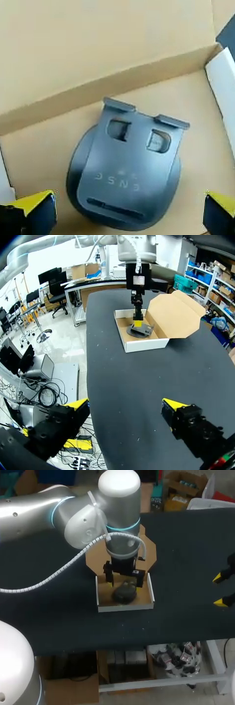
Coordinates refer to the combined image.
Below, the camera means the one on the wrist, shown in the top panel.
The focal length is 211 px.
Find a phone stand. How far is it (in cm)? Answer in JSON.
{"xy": [125, 170], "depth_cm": 13.4}
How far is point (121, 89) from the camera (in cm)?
15.0
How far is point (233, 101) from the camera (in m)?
0.133
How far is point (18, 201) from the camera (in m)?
0.083
